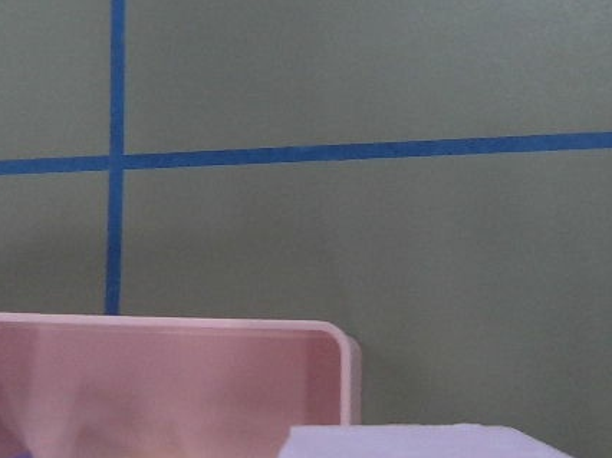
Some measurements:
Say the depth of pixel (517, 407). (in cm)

36.4 cm from the camera.

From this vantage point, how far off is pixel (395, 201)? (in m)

About 0.395 m from the camera.

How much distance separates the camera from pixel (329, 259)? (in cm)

39.9 cm from the camera.

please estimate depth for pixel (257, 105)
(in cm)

Estimated at 42.2 cm.

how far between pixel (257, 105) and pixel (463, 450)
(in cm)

About 32.4 cm, straight-line.

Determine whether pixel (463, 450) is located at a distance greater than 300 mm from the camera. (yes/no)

no

